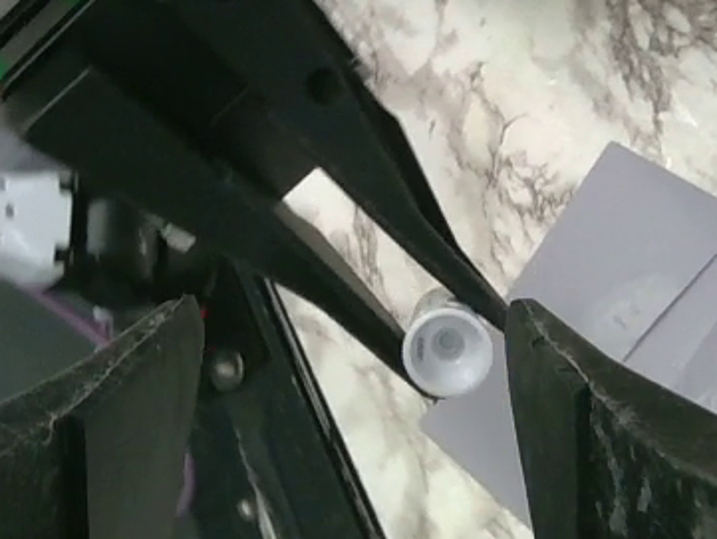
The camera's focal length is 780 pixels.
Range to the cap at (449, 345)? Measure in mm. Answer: Its depth is about 173 millimeters.
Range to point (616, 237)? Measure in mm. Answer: Its depth is about 469 millimeters.
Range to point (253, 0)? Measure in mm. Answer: Its depth is about 156 millimeters.
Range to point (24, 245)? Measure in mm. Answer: Its depth is about 482 millimeters.
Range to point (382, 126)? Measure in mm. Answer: Its depth is about 195 millimeters.
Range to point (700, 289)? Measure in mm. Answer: Its depth is about 438 millimeters.
